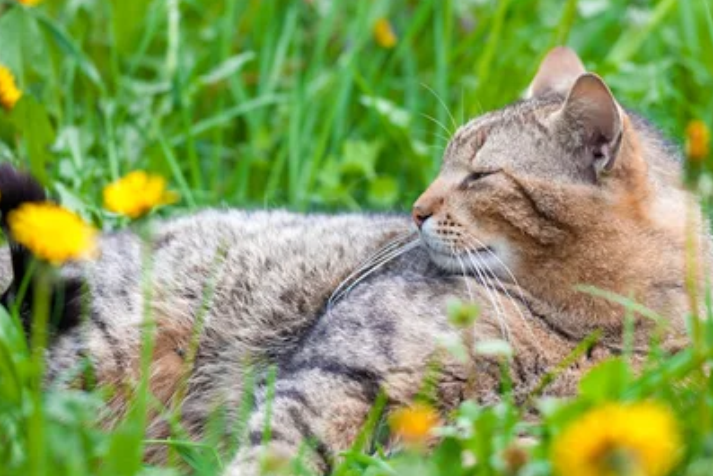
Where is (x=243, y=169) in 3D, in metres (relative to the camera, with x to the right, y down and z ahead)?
(-0.39, -0.24, 4.11)

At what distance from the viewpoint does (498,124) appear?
3089 millimetres

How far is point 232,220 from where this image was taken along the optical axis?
11.4 feet

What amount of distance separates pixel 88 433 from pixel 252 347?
1.07 metres

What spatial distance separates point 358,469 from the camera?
2.53 meters

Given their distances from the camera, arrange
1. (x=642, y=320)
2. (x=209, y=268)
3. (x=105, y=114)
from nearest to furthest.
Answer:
(x=642, y=320) < (x=209, y=268) < (x=105, y=114)

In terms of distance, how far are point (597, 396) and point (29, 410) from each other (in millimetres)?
1012

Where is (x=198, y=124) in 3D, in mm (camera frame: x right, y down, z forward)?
(-539, -387, 4061)

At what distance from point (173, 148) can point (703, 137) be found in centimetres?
236

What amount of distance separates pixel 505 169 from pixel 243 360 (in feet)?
2.80

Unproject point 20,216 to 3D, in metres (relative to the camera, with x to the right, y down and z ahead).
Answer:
(-0.62, -0.04, 2.21)

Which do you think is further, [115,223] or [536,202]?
[115,223]

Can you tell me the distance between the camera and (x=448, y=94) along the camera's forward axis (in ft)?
14.0

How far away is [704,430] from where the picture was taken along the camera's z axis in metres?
1.97

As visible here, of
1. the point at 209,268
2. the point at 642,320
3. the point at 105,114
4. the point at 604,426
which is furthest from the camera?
the point at 105,114

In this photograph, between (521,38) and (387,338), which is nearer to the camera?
(387,338)

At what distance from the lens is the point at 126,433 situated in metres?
2.00

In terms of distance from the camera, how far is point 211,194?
4.02m

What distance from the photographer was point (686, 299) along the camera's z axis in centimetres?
284

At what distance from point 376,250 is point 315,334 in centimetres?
39

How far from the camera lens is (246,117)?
423 cm

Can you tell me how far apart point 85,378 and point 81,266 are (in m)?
0.37

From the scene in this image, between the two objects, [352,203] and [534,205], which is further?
[352,203]
